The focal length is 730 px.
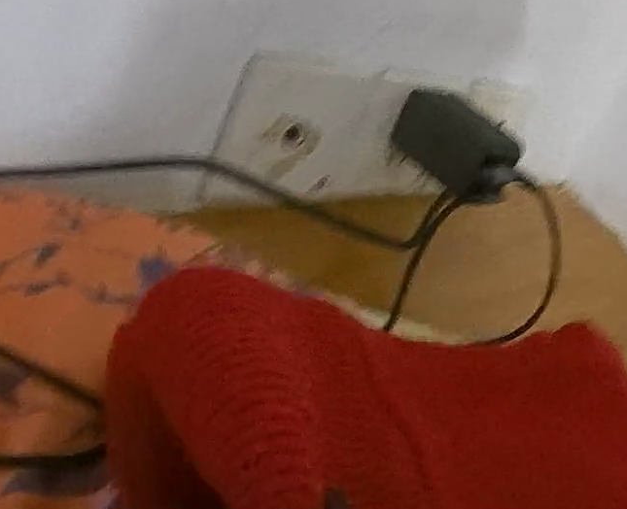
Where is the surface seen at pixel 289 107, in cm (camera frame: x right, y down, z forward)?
(-1.2, -7.7, 37.3)

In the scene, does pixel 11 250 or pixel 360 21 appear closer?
pixel 11 250

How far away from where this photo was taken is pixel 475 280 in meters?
0.46

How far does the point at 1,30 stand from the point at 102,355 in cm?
13.1

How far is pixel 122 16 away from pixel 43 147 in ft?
0.22

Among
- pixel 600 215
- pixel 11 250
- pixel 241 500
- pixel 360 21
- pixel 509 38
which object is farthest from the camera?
pixel 600 215

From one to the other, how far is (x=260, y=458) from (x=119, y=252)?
19.1cm

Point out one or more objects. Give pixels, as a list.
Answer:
- red knit garment [505,430]

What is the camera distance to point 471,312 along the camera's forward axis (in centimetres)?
42.4

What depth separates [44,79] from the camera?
0.903ft

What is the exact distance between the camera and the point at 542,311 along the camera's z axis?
1.519ft

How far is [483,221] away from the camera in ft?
1.73

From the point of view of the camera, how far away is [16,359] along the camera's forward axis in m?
0.24

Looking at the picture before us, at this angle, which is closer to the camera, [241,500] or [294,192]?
[241,500]

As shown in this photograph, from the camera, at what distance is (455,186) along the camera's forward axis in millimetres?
399

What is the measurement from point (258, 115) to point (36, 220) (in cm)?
12.9

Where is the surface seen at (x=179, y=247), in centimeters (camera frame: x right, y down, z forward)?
(-5.9, -0.4, 31.7)

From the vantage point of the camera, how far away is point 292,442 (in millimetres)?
130
